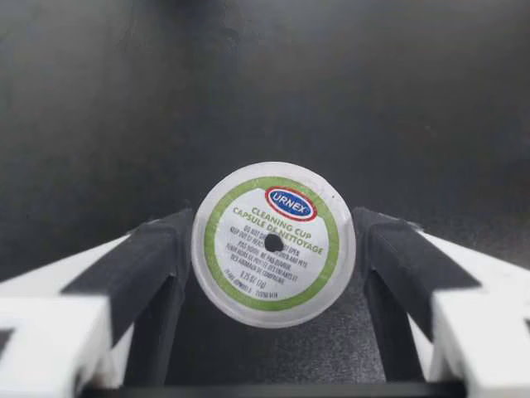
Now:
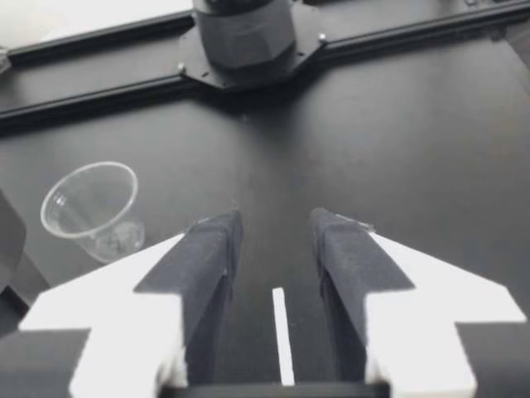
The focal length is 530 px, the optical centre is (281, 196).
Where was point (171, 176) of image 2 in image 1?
[10, 22]
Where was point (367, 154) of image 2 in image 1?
[325, 44]
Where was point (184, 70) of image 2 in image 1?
out of view
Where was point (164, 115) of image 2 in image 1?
out of view
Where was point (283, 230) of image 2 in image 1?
[181, 147]
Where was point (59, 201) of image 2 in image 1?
out of view
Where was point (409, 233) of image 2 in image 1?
[372, 182]
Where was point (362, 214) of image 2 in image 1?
[306, 139]
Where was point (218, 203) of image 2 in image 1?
[81, 83]
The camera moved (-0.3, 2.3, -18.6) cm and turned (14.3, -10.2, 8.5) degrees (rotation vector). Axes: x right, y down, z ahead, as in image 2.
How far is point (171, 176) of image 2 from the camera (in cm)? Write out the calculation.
In image 1: (10, 22)
Lens distortion: small
Without the rotation = (10, 22) rotated by (-14.3, 10.2, -8.5) degrees = (117, 197)
Parallax in x = 117 - 171 = -54 px
Pixels from centre = 117 - 281 = -164 px
Depth = (focal length * move right - pixels from centre * move ahead) / parallax = (530 * (-0.3) - (-164) * (-18.6)) / (-54) = (-159 - 3050.4) / (-54) = -3209.4 / (-54) = 59.4 cm
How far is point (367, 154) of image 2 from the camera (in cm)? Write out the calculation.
In image 1: (325, 44)
Lens distortion: small
Without the rotation = (325, 44) rotated by (-14.3, 10.2, -8.5) degrees = (406, 166)
Parallax in x = 406 - 367 = 39 px
Pixels from centre = 406 - 281 = 125 px
Depth = (focal length * move right - pixels from centre * move ahead) / parallax = (530 * (-0.3) - 125 * (-18.6)) / 39 = (-159 - (-2325)) / 39 = 2166 / 39 = 55.5 cm
